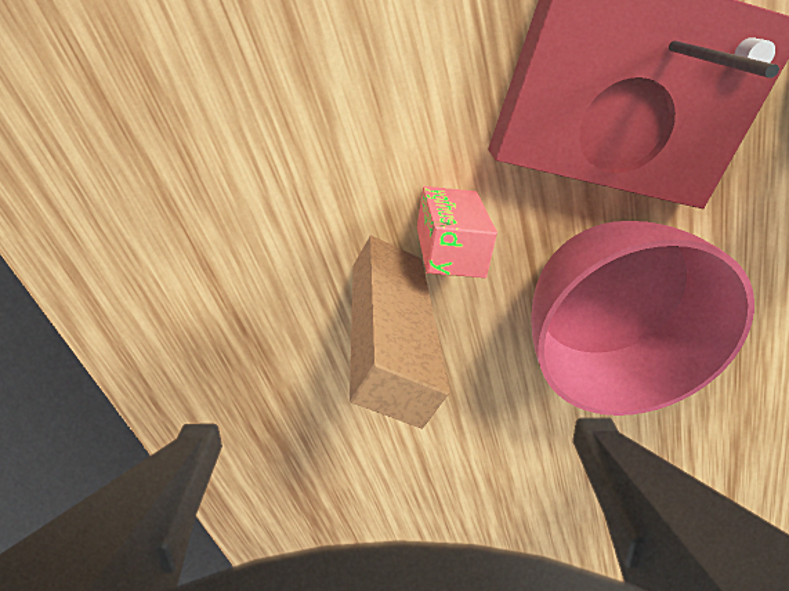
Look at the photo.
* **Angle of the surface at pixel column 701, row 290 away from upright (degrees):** 18°
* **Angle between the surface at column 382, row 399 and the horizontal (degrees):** 0°
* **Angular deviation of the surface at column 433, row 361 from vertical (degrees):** 0°
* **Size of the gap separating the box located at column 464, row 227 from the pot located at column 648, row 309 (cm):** 3.7 cm
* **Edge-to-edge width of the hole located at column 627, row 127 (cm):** 4.3 cm
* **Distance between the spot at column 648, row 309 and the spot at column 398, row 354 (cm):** 17.9 cm
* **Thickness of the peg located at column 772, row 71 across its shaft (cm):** 0.4 cm
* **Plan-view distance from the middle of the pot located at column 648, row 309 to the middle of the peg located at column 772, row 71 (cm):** 12.9 cm
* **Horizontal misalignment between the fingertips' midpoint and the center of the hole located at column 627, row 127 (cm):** 11.6 cm
